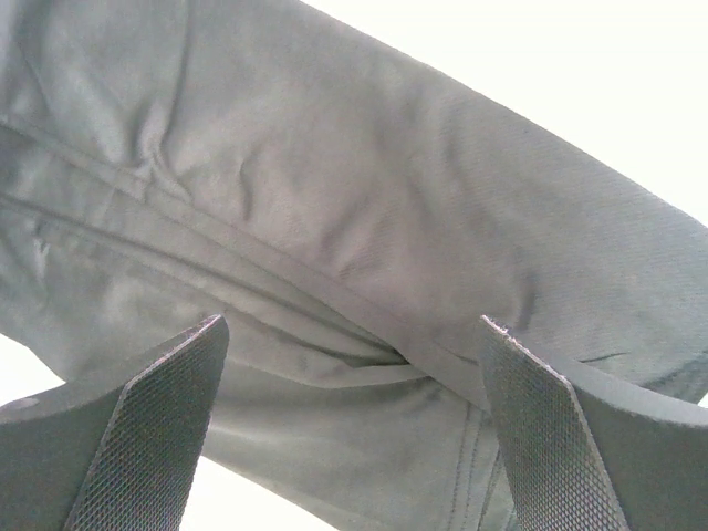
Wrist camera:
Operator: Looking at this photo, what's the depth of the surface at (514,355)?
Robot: I'd estimate 11.3 cm.
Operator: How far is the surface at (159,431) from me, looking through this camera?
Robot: The depth is 9.8 cm.
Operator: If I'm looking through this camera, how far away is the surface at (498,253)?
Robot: Maybe 18.5 cm.
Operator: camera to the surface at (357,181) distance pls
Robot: 19.3 cm from the camera.
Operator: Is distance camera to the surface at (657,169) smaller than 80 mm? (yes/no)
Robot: no
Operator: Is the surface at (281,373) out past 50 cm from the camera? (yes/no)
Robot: no
